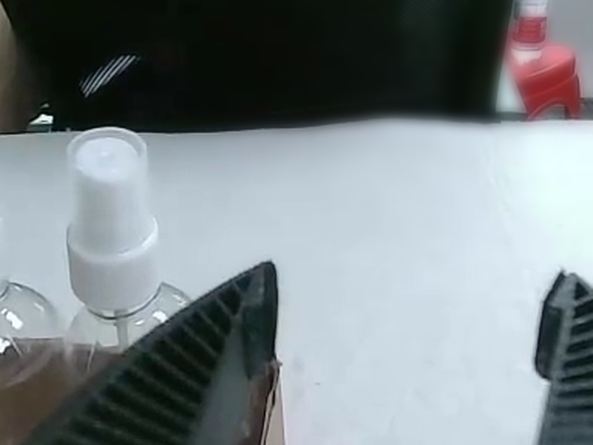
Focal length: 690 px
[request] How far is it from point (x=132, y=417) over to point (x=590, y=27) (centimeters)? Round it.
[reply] 216
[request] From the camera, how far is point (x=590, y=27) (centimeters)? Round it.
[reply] 198
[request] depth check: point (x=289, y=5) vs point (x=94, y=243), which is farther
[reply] point (x=289, y=5)
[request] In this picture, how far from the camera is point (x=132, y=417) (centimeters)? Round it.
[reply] 10
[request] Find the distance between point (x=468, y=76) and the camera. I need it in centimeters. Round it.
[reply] 59
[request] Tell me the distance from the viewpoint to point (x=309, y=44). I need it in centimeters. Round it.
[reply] 58
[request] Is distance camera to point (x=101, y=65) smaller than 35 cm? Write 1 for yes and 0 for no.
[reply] 0
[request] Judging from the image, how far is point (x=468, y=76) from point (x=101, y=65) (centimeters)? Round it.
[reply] 32
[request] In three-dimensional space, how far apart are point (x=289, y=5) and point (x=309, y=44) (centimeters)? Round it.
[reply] 4
